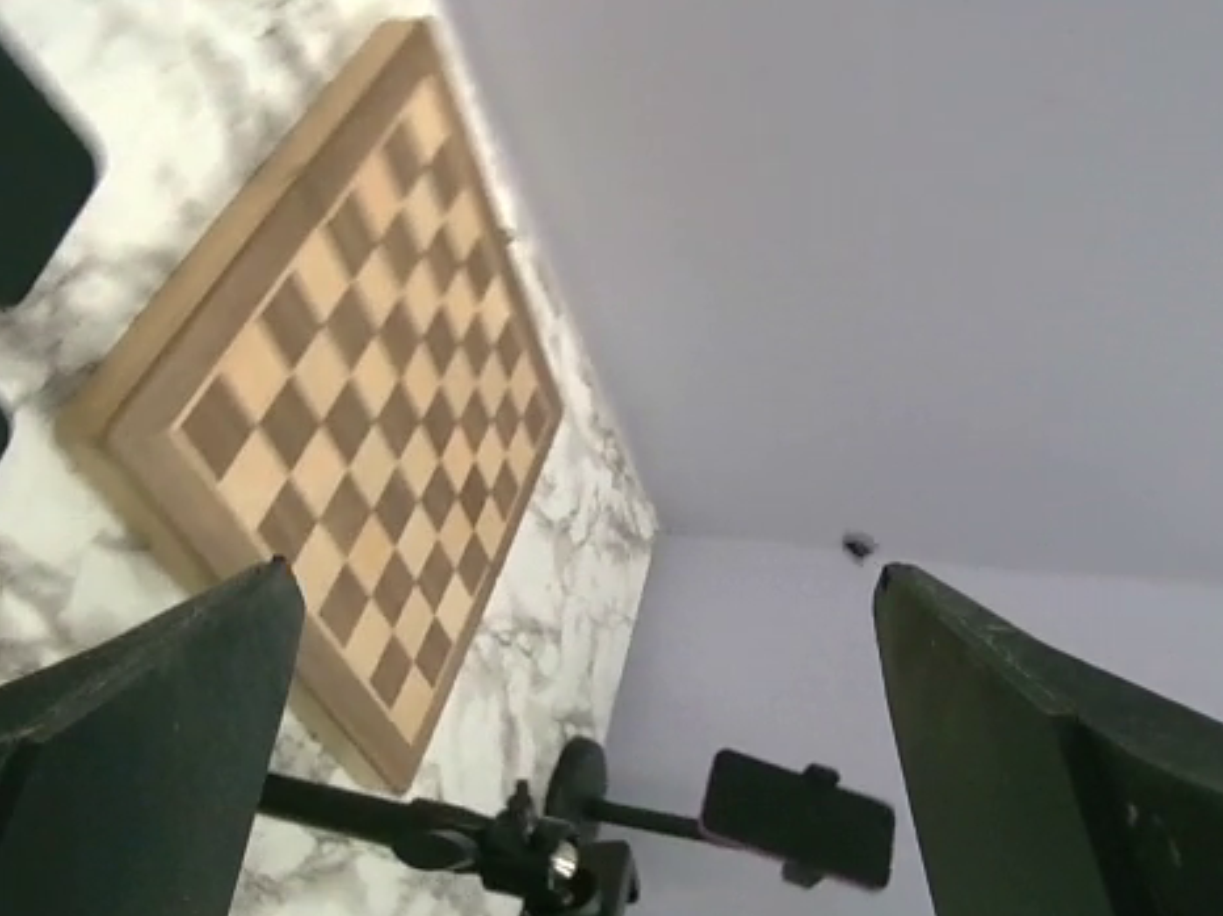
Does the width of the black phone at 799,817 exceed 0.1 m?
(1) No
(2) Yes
1
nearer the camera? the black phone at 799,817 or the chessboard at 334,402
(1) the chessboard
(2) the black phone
1
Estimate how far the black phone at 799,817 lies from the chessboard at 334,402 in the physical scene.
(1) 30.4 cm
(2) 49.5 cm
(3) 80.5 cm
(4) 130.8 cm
2
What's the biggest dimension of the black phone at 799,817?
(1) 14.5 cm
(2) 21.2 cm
1
